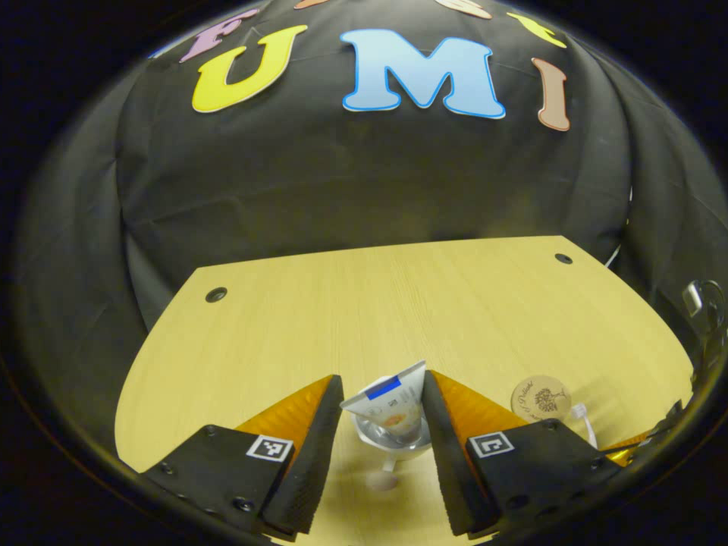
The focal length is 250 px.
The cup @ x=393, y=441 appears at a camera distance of 5.4 inches.
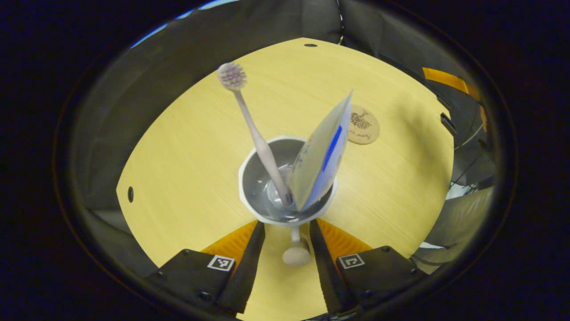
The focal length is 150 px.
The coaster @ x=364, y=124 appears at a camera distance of 8.6 inches.
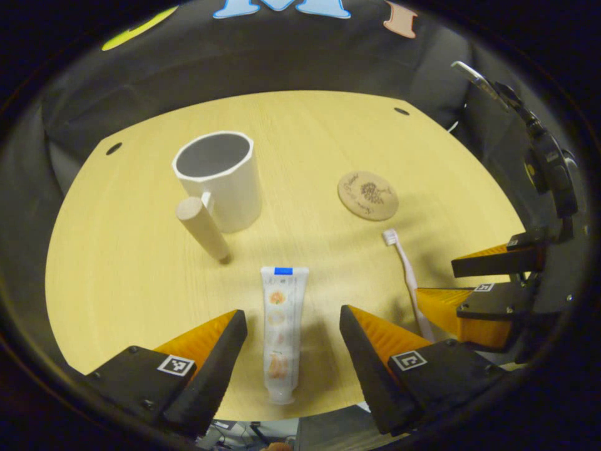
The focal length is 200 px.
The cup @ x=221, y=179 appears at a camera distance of 6.0 inches.
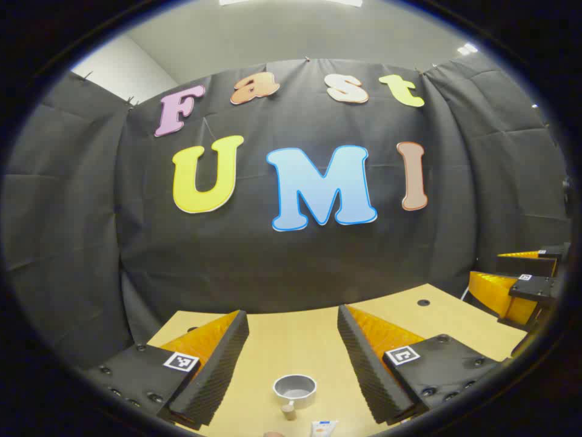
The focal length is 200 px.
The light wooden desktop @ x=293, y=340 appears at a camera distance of 20.0 inches.
